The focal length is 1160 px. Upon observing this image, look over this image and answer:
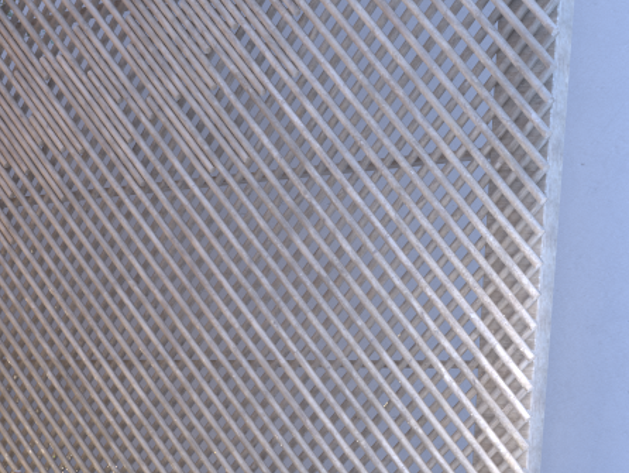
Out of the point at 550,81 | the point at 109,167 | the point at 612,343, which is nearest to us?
the point at 550,81

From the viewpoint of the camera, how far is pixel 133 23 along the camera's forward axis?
19.8ft

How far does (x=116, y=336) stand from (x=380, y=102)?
1.71m

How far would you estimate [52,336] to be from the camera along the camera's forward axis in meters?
6.20

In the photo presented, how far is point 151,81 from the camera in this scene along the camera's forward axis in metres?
5.95

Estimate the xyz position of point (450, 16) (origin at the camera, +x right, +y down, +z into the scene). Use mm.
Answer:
(518, -755, 5055)

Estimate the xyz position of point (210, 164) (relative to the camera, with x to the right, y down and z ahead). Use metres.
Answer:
(-0.45, -0.28, 5.70)

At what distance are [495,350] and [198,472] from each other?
1633 millimetres

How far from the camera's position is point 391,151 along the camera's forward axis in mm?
5138

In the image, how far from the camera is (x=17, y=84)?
6.48 m

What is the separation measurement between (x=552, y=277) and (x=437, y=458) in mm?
816

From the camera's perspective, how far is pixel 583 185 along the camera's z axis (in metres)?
5.77

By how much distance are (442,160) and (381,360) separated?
0.80m

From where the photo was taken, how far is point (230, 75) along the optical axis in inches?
227

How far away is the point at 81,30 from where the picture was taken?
20.5 ft

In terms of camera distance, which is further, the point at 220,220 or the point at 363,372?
the point at 363,372

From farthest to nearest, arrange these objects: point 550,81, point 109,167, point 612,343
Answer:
point 109,167, point 612,343, point 550,81

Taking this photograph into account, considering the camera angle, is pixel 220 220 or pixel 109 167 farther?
pixel 109 167

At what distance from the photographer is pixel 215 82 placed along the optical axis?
574 cm

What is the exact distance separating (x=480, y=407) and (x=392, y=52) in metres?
1.39

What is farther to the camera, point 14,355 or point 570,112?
point 14,355

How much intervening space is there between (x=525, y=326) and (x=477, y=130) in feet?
2.47

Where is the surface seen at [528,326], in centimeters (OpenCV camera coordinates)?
(81, 32, 466)
